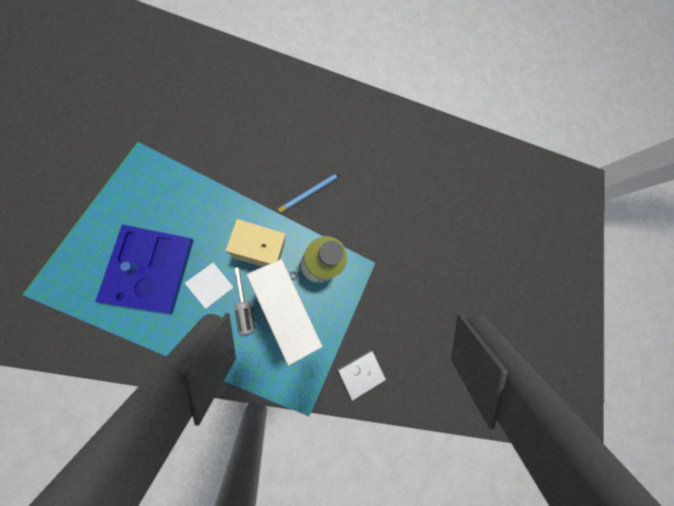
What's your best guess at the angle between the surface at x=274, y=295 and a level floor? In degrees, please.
0
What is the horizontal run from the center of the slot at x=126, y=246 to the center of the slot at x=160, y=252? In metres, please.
0.04
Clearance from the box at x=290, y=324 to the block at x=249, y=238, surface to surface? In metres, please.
0.01
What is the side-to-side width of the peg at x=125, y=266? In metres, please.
0.01
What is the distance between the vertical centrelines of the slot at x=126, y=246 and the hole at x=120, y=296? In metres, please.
0.07
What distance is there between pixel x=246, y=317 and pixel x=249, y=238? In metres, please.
0.12
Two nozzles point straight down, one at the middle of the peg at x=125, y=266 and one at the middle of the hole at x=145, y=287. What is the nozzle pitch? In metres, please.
0.03
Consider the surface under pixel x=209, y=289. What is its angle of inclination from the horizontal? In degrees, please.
0
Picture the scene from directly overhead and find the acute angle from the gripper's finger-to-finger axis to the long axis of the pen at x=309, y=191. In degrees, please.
37
